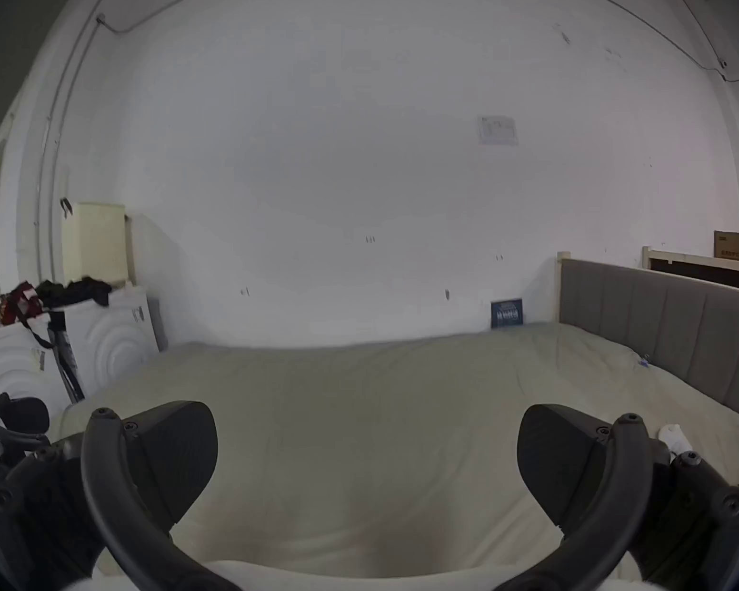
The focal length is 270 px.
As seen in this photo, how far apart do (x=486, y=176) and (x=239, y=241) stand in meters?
1.238

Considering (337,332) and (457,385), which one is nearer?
(457,385)

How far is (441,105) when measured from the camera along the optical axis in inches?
41.72

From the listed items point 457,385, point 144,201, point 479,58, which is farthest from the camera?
point 144,201

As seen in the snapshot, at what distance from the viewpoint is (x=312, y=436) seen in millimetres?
603

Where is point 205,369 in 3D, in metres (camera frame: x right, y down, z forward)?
(-0.667, 0.313, 0.956)

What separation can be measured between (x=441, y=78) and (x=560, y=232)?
100.5 centimetres

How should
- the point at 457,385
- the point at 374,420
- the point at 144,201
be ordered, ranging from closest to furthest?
the point at 374,420, the point at 457,385, the point at 144,201

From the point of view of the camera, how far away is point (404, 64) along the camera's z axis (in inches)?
40.02

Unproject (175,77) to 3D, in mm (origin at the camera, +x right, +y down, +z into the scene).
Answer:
(-1233, -1333, 1016)

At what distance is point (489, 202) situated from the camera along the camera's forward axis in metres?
1.147

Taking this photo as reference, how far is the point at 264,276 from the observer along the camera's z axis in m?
1.242

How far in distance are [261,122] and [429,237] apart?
1015 mm

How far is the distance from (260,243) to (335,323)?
527 mm

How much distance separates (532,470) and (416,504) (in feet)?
1.488

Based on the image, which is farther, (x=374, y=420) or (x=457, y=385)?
(x=457, y=385)

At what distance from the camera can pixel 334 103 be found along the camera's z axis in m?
1.071

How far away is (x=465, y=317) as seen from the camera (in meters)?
1.256

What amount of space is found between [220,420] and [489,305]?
1.210 m

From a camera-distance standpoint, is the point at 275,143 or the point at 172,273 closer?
the point at 275,143

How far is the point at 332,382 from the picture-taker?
87.2 centimetres

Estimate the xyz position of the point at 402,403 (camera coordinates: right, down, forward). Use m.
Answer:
(0.091, 0.304, 0.719)

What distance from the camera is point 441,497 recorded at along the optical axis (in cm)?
39.9
